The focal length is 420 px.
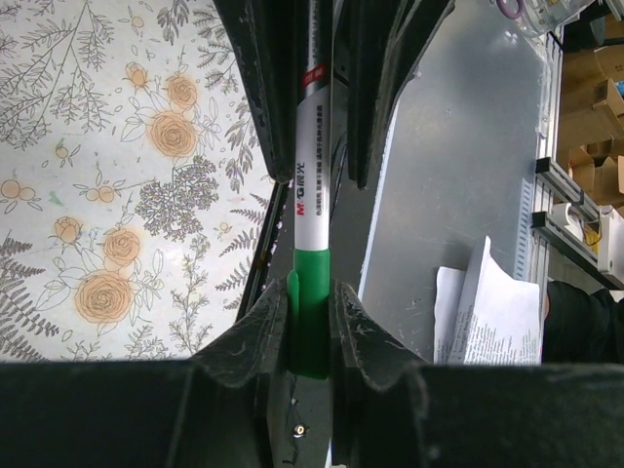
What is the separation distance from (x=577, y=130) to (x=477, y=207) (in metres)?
1.951

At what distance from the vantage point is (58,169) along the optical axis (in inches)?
12.28

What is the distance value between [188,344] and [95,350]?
0.238 feet

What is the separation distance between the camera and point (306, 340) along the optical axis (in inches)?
4.85

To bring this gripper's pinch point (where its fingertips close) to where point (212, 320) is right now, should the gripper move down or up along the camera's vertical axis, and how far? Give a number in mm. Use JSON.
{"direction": "down", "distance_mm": 57}

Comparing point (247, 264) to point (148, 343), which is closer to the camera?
point (148, 343)

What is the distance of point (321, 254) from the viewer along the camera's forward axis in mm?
123

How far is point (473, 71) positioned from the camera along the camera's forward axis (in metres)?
0.682

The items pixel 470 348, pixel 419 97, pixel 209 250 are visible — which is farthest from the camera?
pixel 419 97

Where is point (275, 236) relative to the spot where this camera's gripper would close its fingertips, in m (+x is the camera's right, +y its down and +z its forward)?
(-0.037, -0.018, 0.273)

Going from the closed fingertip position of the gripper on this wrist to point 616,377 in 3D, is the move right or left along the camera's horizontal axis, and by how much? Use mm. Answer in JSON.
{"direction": "right", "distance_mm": 24}

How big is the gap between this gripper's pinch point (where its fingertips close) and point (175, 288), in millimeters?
239

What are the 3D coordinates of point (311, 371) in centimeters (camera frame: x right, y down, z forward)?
(0.0, 4.1, 12.5)

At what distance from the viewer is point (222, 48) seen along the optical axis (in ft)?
1.328

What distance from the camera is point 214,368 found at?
7.3 centimetres

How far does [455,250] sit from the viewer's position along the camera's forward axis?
0.604 m

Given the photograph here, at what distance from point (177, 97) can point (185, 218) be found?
0.108m

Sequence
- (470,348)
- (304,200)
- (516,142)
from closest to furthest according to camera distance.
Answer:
1. (304,200)
2. (470,348)
3. (516,142)

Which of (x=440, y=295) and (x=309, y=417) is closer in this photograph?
(x=309, y=417)

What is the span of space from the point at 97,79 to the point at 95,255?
0.460ft

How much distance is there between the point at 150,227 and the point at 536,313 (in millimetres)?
672

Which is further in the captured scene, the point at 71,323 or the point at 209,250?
the point at 209,250

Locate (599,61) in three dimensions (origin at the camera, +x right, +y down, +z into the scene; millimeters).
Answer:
(1370, -821, 1961)

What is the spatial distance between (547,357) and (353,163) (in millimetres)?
905

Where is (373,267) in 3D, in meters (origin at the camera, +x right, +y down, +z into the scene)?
(0.074, 0.040, 0.498)

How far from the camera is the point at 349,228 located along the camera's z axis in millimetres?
479

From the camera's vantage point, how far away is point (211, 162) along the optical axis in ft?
1.270
